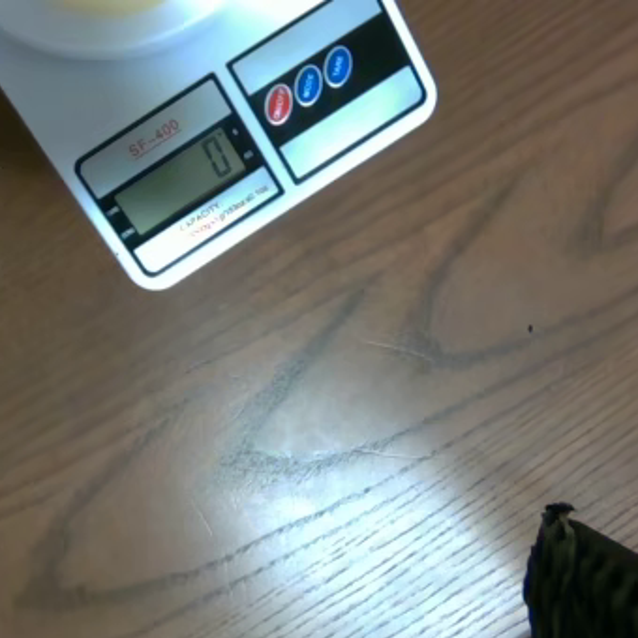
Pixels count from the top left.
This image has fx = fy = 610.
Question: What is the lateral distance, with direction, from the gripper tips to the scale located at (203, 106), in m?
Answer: 0.018 m left

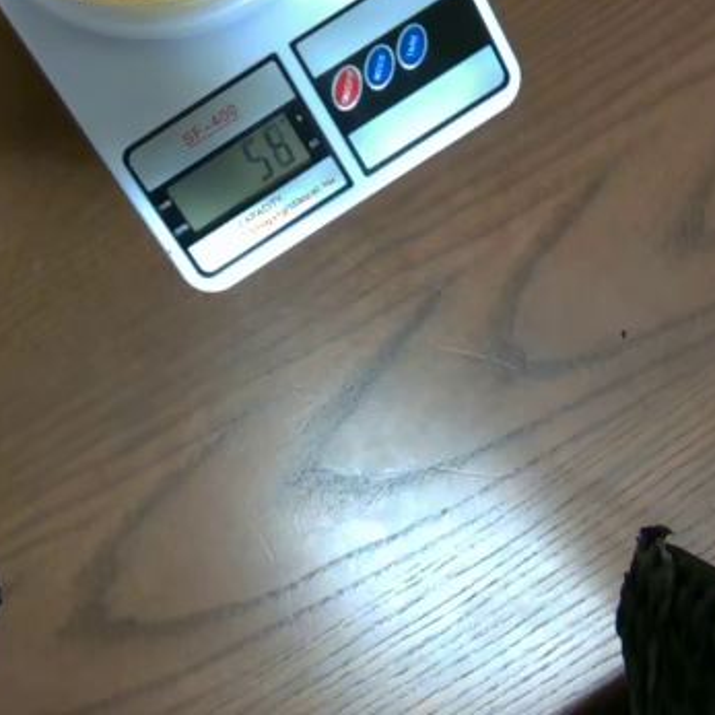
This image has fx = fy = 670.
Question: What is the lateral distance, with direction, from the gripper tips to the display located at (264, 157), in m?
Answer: 0.018 m left

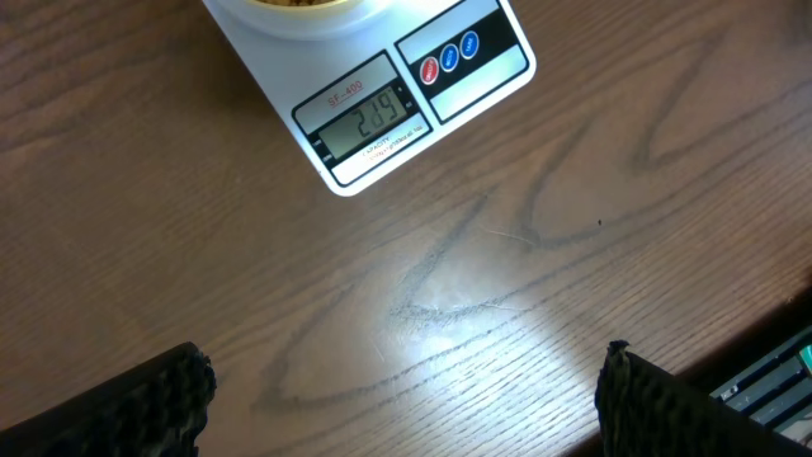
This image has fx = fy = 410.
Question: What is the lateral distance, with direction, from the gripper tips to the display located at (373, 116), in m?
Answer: 0.021 m left

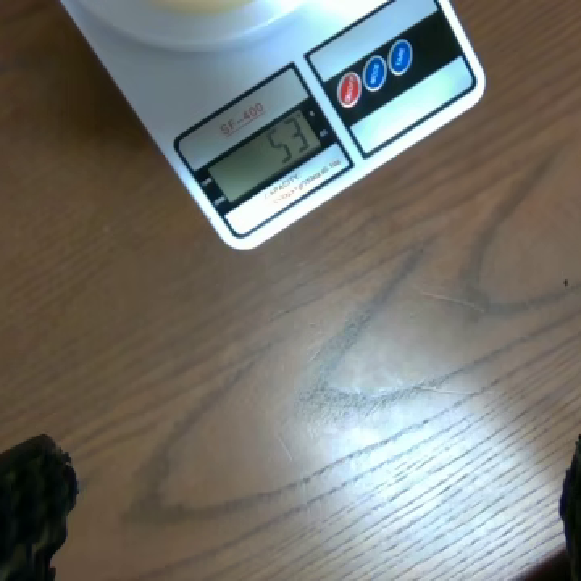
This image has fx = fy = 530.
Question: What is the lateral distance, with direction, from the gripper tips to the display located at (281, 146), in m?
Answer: 0.020 m left

